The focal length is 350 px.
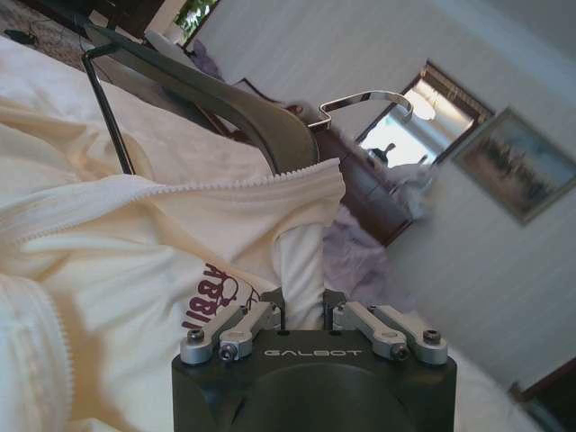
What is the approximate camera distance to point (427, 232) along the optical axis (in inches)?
124.33

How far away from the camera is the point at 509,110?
2915 millimetres

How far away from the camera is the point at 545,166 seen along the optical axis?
9.230 ft

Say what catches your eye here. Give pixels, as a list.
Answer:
- cream thin-fabric shirt (117,270)

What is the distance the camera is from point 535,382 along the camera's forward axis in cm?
281.0

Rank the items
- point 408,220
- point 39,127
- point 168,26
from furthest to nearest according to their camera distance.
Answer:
point 168,26, point 408,220, point 39,127

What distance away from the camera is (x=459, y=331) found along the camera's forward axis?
3.040 metres

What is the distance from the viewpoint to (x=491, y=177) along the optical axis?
2.958m

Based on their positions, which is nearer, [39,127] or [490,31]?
[39,127]

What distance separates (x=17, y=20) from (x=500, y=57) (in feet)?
11.892

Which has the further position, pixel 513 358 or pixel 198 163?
pixel 513 358

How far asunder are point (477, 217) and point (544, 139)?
2.595 ft

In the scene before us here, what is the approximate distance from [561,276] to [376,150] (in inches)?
71.02

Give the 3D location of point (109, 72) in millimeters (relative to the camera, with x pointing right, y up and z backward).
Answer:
(-1411, 1181, -2829)

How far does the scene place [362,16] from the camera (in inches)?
134.21

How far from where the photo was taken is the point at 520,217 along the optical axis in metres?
2.874

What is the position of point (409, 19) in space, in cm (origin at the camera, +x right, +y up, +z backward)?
(115.9, 184.6, -324.1)

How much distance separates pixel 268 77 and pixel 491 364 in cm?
345.1
